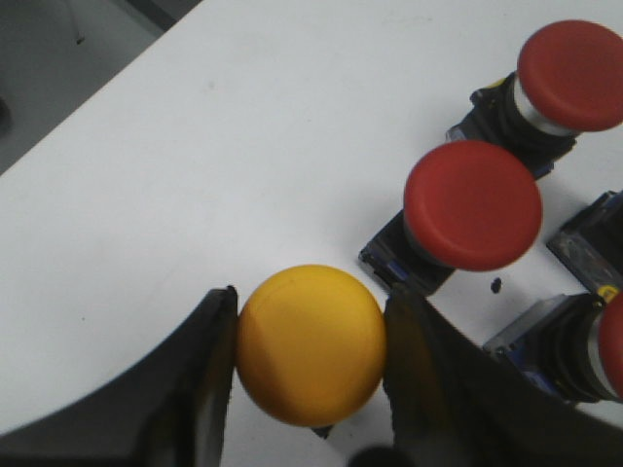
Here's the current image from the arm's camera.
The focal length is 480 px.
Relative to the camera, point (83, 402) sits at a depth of 0.070 m.
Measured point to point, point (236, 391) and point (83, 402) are 0.123 m apart.
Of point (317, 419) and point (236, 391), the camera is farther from point (236, 391).
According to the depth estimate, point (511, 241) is 0.130 m from the camera.
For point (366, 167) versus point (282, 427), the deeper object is point (366, 167).
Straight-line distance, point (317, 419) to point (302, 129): 0.138 m.
